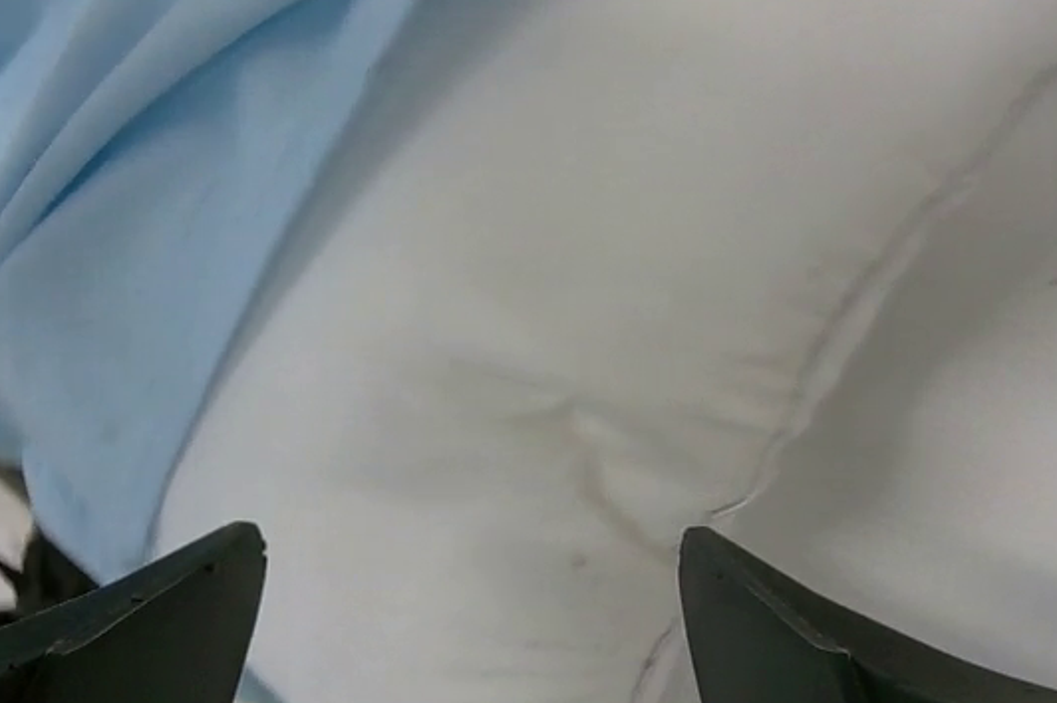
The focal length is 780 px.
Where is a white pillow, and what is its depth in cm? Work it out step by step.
Position in the image: (624, 203)
Edge pixels: (332, 175), (783, 440)
Size in the image = sqrt((783 - 332)**2 + (440 - 175)**2) = 523 px
Physical size ~ 13.8 cm
Distance = focal length * physical size / size in the image = 780 * 13.8 / 523 = 20.6 cm
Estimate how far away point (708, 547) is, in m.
0.132
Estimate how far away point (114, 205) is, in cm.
22.3
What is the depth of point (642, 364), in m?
0.201
